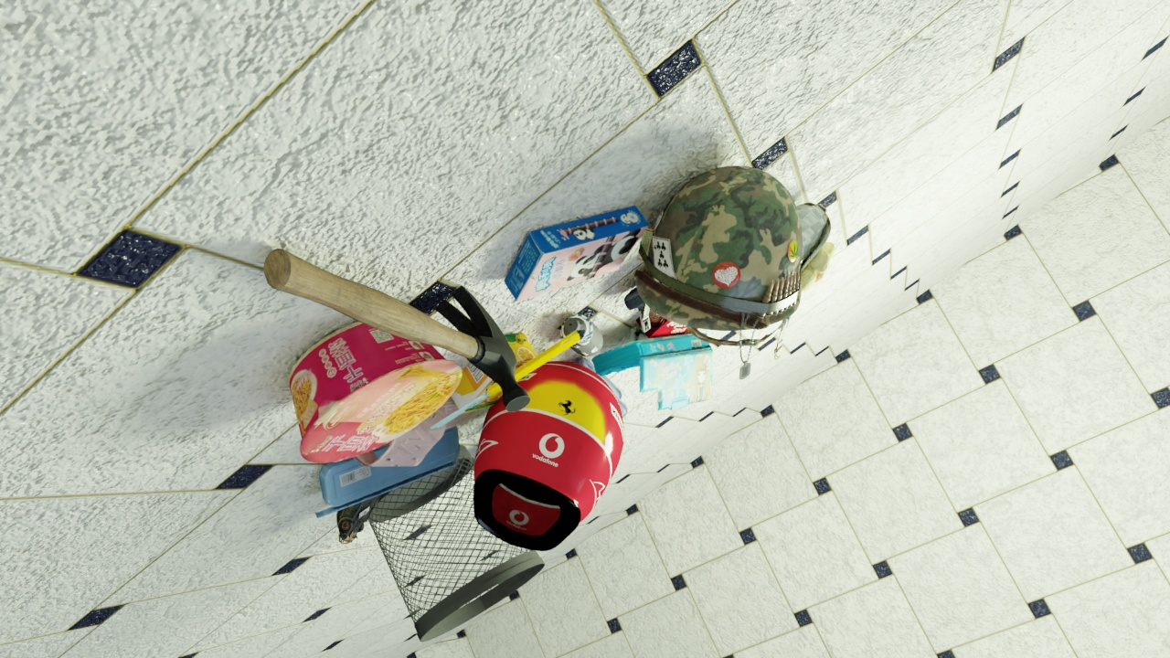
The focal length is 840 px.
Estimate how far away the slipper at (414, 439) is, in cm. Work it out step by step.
Edge pixels: (363, 463), (457, 406)
True span across the view ≈ 14.2 cm
Span in the image = √((457 − 363)² + (463 − 406)²) = 110 px
Depth = focal length × true span / span in the image = 840 × 14.2 / 110 = 108.4 cm
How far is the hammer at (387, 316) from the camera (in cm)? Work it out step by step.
Edge pixels: (266, 259), (528, 395)
True span across the view ≈ 27.0 cm
Span in the image = √((528 − 266)² + (395 − 259)²) = 295 px
Depth = focal length × true span / span in the image = 840 × 27.0 / 295 = 76.9 cm
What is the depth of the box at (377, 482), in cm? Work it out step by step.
Edge pixels: (321, 490), (459, 441)
True span across the view ≈ 20.4 cm
Span in the image = √((459 − 321)² + (490 − 441)²) = 146 px
Depth = focal length × true span / span in the image = 840 × 20.4 / 146 = 117.4 cm
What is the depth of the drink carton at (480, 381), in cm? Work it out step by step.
Edge pixels: (526, 335), (458, 409)
True span across the view ≈ 13.0 cm
Span in the image = √((526 − 458)² + (409 − 335)²) = 100 px
Depth = focal length × true span / span in the image = 840 × 13.0 / 100 = 109.2 cm
